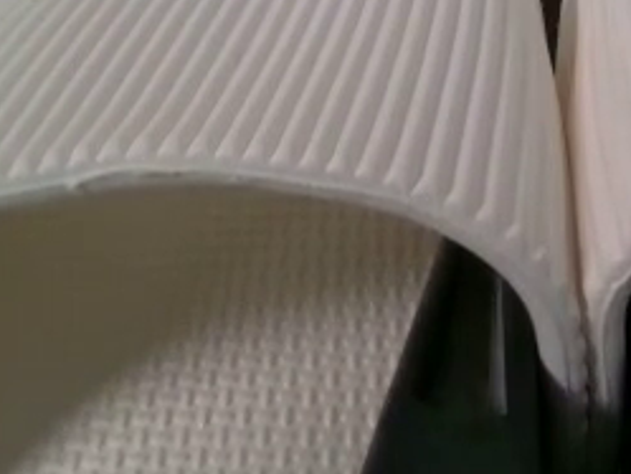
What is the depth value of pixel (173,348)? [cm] Close to 13.7 cm.
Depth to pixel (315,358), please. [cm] That's 13.3 cm.
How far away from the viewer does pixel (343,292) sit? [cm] 13.6 cm.
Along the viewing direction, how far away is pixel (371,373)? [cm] It's 12.8 cm away.
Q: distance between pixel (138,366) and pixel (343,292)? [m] Estimated: 0.032 m.
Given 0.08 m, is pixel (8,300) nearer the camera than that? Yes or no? no
